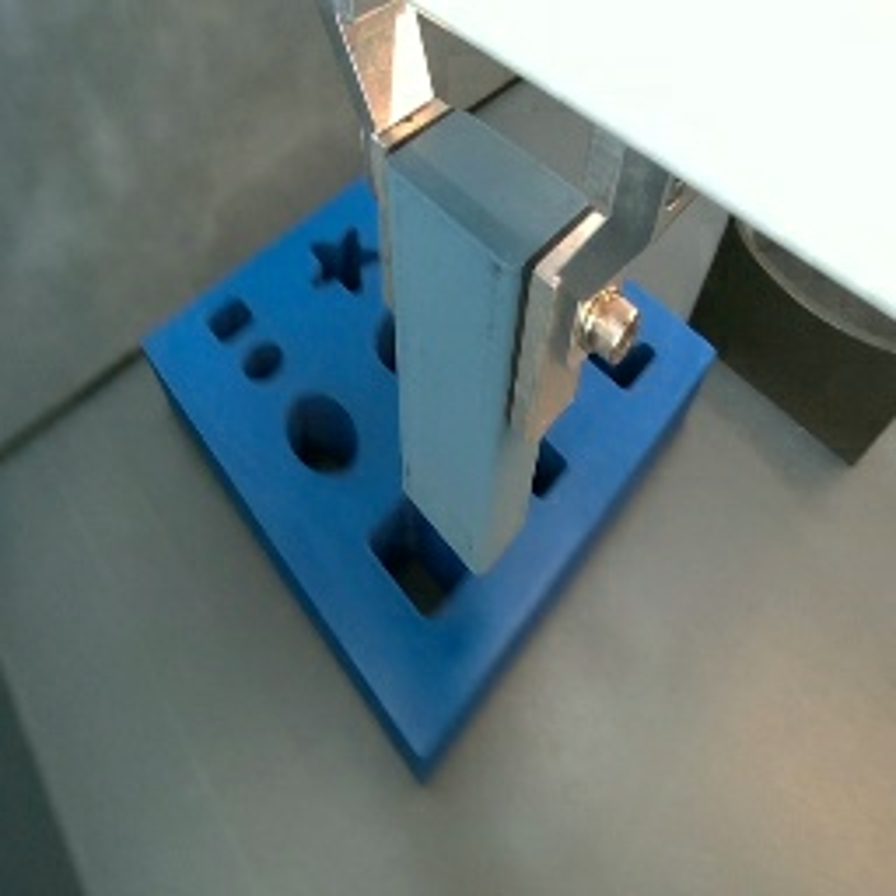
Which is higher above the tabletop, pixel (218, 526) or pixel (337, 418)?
pixel (337, 418)
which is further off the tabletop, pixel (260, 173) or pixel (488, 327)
pixel (488, 327)
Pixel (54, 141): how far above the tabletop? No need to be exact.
approx. 83 mm
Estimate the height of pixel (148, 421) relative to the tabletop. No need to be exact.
approx. 0 mm
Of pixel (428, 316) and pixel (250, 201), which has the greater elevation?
pixel (428, 316)
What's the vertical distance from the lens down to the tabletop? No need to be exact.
approx. 272 mm
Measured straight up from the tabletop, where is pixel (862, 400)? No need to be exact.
approx. 33 mm
